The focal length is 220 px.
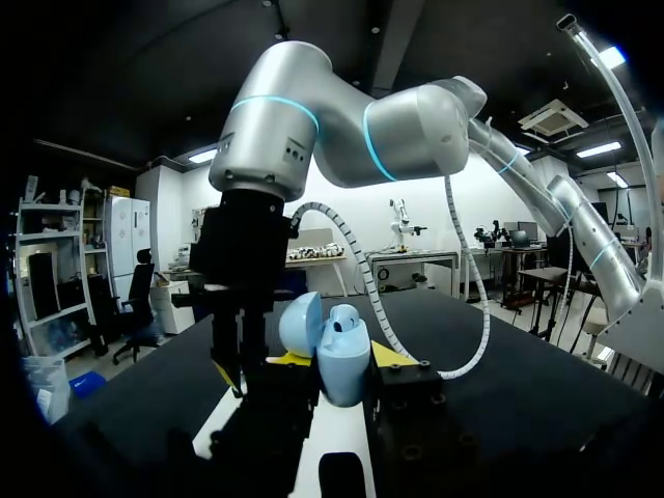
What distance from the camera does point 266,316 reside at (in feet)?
1.694

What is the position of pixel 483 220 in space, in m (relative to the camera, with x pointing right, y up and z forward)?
(2.212, 0.658, 3.007)

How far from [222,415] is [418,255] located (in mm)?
2270

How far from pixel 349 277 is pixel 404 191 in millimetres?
1486

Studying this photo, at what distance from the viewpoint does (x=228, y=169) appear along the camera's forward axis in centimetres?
14.2

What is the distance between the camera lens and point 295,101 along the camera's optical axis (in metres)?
0.155

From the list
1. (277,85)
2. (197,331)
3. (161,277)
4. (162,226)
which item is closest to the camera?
(277,85)

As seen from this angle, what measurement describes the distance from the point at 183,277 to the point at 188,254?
0.365 meters

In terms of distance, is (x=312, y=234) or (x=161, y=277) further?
(x=312, y=234)

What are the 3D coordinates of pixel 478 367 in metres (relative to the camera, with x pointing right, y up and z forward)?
(0.174, -0.141, 0.227)

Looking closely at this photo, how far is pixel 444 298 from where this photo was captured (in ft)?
1.837

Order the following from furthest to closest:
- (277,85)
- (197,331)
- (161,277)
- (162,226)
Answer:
(162,226) → (161,277) → (197,331) → (277,85)

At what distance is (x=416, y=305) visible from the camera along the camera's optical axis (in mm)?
528

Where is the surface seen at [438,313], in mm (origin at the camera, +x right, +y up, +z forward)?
(204, -118, 452)

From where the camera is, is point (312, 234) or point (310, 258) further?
point (312, 234)

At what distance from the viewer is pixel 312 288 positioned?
3020 millimetres

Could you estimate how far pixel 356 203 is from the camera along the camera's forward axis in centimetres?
303.3

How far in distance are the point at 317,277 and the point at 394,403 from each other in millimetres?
2981

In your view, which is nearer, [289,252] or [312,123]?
[312,123]

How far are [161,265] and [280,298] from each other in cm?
355.3

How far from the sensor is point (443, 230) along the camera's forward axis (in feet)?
9.899

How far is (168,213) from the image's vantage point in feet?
8.772

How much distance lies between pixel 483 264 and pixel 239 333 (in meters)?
3.579
